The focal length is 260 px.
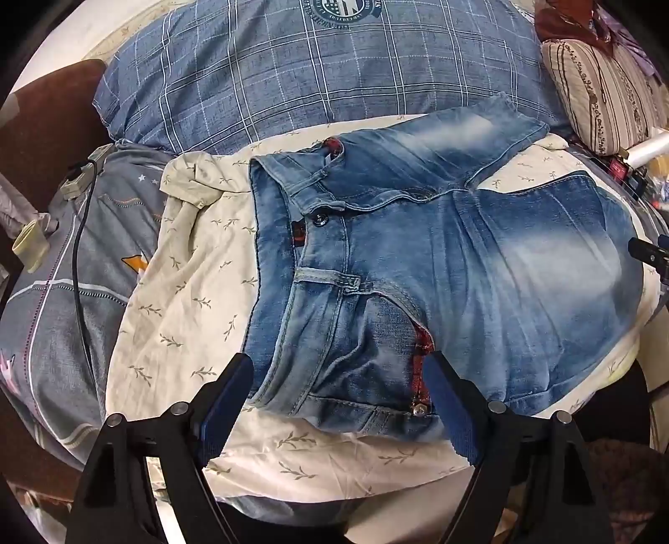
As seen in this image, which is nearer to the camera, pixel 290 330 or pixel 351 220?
pixel 290 330

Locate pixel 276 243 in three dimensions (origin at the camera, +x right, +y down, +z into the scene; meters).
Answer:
(-0.063, -0.037, 0.273)

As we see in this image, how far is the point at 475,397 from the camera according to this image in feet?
0.241

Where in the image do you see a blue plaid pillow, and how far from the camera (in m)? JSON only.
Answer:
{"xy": [314, 71], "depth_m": 0.389}

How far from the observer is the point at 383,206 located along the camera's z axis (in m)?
0.274

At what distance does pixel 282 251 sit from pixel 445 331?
0.576 ft

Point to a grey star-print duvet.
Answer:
(63, 272)

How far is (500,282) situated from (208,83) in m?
0.581

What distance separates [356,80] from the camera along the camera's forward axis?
40.8 centimetres

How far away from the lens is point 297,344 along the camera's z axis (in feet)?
0.622

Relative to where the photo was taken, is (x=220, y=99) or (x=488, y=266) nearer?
(x=488, y=266)

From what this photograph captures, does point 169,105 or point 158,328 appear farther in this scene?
point 169,105

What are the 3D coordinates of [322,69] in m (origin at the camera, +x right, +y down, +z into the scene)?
(-0.026, -0.412, 0.389)

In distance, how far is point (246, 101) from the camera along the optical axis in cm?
39.7

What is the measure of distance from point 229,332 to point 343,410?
135 mm

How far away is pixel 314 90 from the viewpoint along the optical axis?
410 millimetres

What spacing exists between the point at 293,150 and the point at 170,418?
47.0cm

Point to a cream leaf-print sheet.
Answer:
(188,293)

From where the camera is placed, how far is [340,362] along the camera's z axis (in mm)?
182

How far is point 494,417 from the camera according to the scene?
0.063 metres
